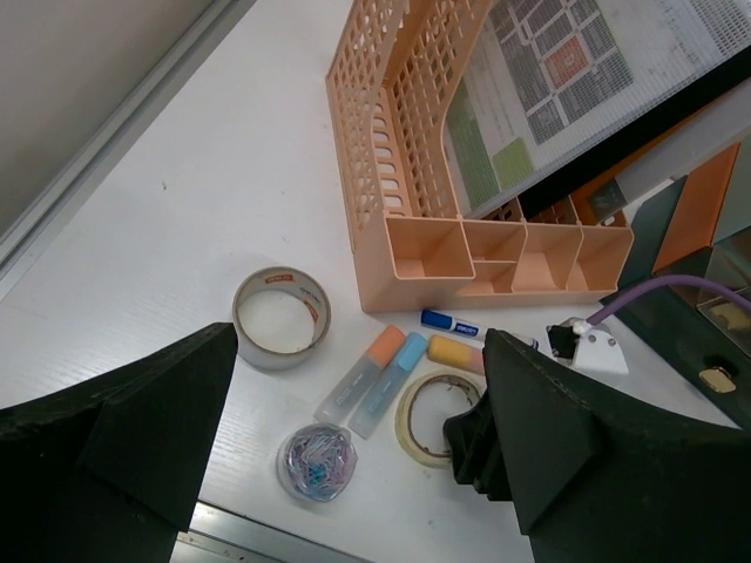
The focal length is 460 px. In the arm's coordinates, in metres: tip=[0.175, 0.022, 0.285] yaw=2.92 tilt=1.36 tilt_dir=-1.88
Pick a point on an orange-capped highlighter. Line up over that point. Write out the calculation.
Orange-capped highlighter: at (364, 374)
Where the gripper would land: (244, 443)
Offset right in the picture ≈ 0.101 m
Offset up in the picture ≈ 0.066 m
Picture right, in the arm's axes = (cos(yaw), sin(yaw)) = (cos(2.92), sin(2.92)) = (-0.976, 0.220)
Picture up, in the arm's axes = (-sin(yaw), cos(yaw)) = (-0.220, -0.976)
Move = offset right × picture right + offset up × picture up = 0.101 × (-0.976, 0.220) + 0.066 × (-0.220, -0.976) = (-0.113, -0.042) m
Goal = tip + move = (0.175, 0.022) + (-0.113, -0.042) = (0.062, -0.020) m
Length of the move = √((-0.113)² + (-0.042)²) = 0.121 m
Lined up before moving (within 0.02 m)? 0.121 ≥ 0.02, so no
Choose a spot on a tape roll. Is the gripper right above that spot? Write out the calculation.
Tape roll: at (279, 278)
Where the gripper would land: (244, 443)
Offset right in the picture ≈ 0.011 m
Offset up in the picture ≈ 0.142 m
Picture right, in the arm's axes = (cos(yaw), sin(yaw)) = (cos(2.92), sin(2.92)) = (-0.976, 0.220)
Picture up, in the arm's axes = (-sin(yaw), cos(yaw)) = (-0.220, -0.976)
Move = offset right × picture right + offset up × picture up = 0.011 × (-0.976, 0.220) + 0.142 × (-0.220, -0.976) = (-0.042, -0.136) m
Goal = tip + move = (0.175, 0.022) + (-0.042, -0.136) = (0.133, -0.114) m
Length of the move = √((-0.042)² + (-0.136)²) = 0.142 m
Lined up (within 0.02 m)? 0.142 ≥ 0.02, so no
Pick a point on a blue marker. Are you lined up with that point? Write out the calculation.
Blue marker: at (431, 319)
Where the gripper would land: (244, 443)
Offset right in the picture ≈ 0.173 m
Offset up in the picture ≈ 0.131 m
Picture right, in the arm's axes = (cos(yaw), sin(yaw)) = (cos(2.92), sin(2.92)) = (-0.976, 0.220)
Picture up, in the arm's axes = (-sin(yaw), cos(yaw)) = (-0.220, -0.976)
Move = offset right × picture right + offset up × picture up = 0.173 × (-0.976, 0.220) + 0.131 × (-0.220, -0.976) = (-0.198, -0.090) m
Goal = tip + move = (0.175, 0.022) + (-0.198, -0.090) = (-0.023, -0.068) m
Length of the move = √((-0.198)² + (-0.090)²) = 0.217 m
Lined up (within 0.02 m)? 0.217 ≥ 0.02, so no
